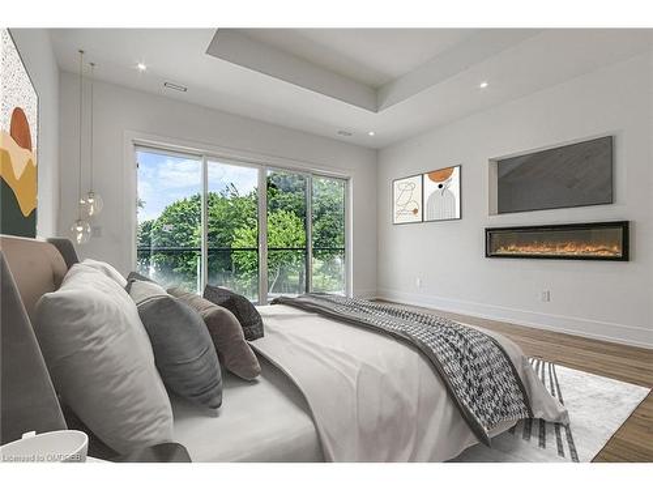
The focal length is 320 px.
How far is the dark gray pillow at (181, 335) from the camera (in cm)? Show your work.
Endpoints: (157, 283), (203, 406)
Actual size ≈ 38.5 cm
Size in the image = √((203 - 157)² + (406 - 283)²) = 131 px
Depth = focal length · actual size / size in the image = 320 · 38.5 / 131 = 94.0 cm
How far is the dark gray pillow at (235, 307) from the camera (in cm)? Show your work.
Endpoints: (207, 284), (261, 338)
Actual size ≈ 36.0 cm
Size in the image = √((261 - 207)² + (338 - 284)²) = 76 px
Depth = focal length · actual size / size in the image = 320 · 36.0 / 76 = 151.6 cm
